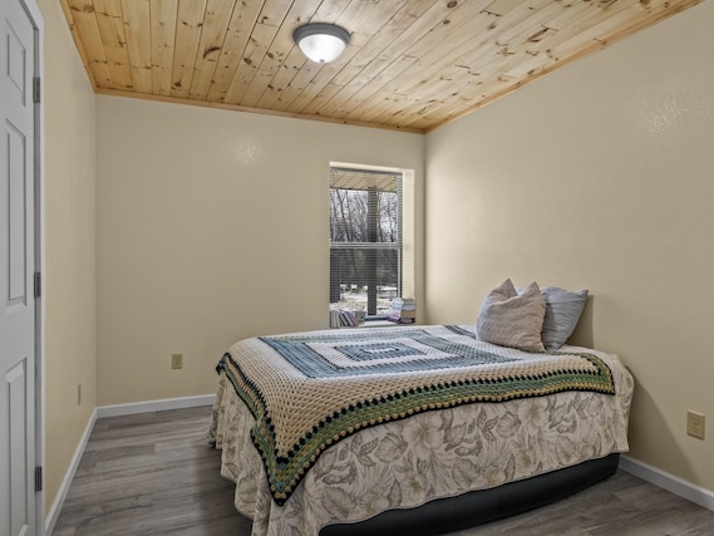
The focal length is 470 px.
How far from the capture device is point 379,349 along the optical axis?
2692 millimetres

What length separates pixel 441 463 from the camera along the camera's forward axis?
1.96 m

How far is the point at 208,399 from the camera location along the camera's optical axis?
12.5 feet

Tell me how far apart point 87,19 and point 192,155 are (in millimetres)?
1342

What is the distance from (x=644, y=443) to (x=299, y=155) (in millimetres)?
3217

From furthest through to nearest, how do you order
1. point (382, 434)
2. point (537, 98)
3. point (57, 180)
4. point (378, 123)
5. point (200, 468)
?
point (378, 123) > point (537, 98) > point (200, 468) > point (57, 180) > point (382, 434)

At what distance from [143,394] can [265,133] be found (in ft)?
7.57

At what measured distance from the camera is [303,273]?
4.14m

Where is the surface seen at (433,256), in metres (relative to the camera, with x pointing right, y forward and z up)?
(0.72, 4.49, 0.11)

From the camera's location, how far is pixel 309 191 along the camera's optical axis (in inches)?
164

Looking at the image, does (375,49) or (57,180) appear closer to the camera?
(57,180)

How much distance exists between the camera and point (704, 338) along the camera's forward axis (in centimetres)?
231

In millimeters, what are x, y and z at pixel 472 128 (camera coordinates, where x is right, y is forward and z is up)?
(958, 3946, 1157)

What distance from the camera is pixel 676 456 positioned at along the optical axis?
243 cm

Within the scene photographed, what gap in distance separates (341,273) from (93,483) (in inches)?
104

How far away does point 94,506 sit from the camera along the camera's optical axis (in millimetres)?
2249

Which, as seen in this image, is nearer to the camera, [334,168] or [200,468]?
[200,468]

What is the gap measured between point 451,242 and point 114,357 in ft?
9.47

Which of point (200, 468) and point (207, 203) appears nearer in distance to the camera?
point (200, 468)

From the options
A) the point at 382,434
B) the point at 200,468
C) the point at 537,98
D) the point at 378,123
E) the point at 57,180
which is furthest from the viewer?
the point at 378,123

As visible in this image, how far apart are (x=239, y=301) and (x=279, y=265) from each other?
17.9 inches

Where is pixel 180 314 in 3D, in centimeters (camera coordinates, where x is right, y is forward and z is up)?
(-140, 375, -37)

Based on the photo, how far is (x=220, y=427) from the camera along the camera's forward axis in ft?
9.31
